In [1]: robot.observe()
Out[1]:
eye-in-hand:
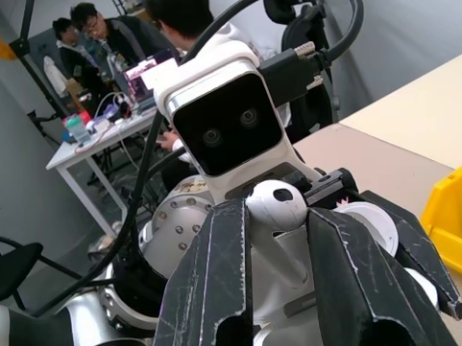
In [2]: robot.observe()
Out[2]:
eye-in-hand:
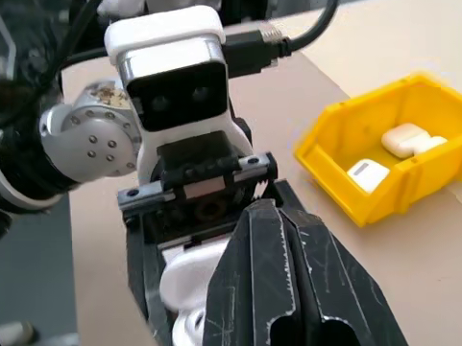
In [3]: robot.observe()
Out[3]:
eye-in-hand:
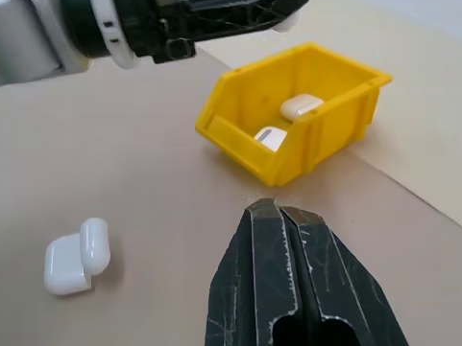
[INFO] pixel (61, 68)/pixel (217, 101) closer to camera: pixel (61, 68)
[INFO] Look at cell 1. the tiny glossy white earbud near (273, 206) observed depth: 9.6 cm
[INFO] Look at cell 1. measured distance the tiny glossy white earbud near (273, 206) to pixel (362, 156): 54.4 cm
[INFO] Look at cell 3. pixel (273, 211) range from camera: 8.0 cm
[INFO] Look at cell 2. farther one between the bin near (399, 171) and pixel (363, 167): pixel (363, 167)
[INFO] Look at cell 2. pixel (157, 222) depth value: 17.0 cm
